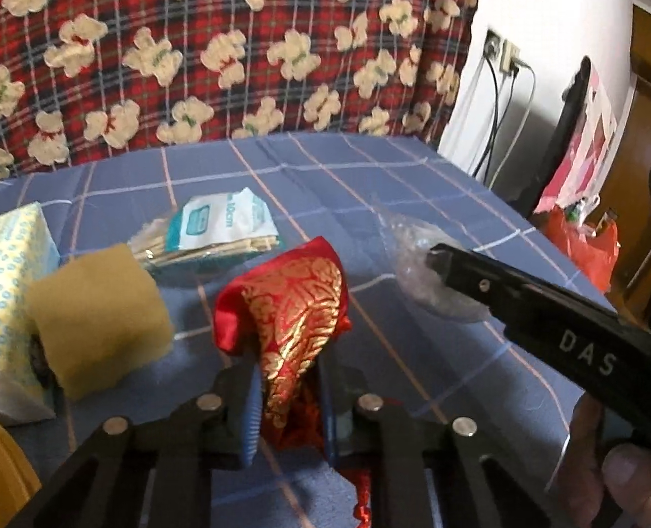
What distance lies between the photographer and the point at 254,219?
0.146 meters

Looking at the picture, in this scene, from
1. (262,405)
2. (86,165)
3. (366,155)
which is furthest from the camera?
(366,155)

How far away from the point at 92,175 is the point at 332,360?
1.073 feet

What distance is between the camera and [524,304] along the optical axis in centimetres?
8.2

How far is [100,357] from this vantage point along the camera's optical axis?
9.8 cm

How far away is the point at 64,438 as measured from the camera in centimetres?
8.7

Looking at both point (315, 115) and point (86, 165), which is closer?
point (86, 165)

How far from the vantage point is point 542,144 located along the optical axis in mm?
759

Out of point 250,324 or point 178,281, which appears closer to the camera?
point 250,324

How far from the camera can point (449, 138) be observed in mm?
625

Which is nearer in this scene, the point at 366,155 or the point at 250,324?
the point at 250,324

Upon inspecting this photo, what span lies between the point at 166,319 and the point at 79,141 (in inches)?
12.59

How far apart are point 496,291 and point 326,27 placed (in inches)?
15.84

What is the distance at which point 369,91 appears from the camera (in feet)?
1.443

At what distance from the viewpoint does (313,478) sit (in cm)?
11.2

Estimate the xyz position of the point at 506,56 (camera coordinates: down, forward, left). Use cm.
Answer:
(-49.5, 52.6, -45.9)

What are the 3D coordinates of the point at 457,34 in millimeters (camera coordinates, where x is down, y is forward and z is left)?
(-397, 391, -244)

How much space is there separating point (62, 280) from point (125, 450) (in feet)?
0.328

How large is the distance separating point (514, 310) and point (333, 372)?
62 mm

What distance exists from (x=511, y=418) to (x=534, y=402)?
29 mm

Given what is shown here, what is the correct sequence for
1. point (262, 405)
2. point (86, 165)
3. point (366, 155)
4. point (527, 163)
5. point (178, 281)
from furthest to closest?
point (527, 163) → point (366, 155) → point (86, 165) → point (178, 281) → point (262, 405)

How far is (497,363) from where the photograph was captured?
0.594 ft

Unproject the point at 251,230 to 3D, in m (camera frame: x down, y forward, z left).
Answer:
(-0.016, 0.143, 0.035)
